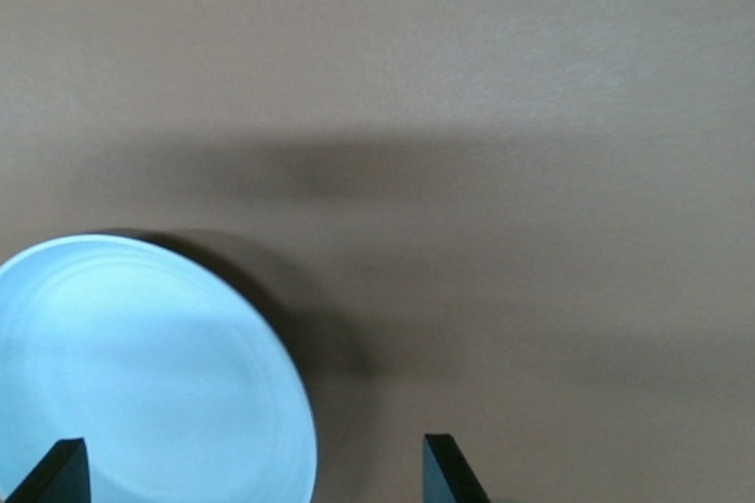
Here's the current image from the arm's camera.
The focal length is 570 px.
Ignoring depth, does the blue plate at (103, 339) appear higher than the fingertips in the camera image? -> Yep.
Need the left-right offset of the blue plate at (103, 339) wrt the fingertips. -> 9.0 cm left.
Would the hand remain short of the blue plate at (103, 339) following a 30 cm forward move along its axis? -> nope
